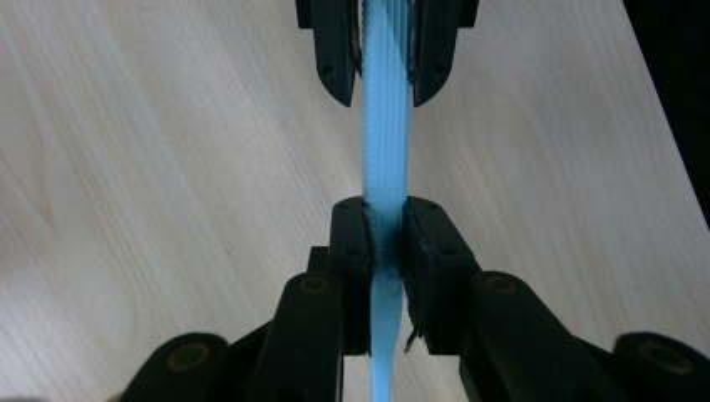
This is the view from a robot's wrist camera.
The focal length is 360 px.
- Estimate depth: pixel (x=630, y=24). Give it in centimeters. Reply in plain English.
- I'd estimate 14.1 cm.
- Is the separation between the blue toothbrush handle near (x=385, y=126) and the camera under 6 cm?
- no
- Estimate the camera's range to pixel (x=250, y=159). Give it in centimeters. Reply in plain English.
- The camera is 15.7 cm from pixel (x=250, y=159).
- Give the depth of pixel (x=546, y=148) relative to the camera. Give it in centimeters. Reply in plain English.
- Maybe 14.9 cm.
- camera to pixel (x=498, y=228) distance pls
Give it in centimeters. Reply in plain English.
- Estimated at 15.5 cm.
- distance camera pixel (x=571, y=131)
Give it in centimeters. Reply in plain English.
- Approximately 14.8 cm.
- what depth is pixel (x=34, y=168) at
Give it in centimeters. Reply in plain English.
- Around 16.3 cm.
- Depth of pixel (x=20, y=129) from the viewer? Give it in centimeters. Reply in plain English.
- 16.1 cm.
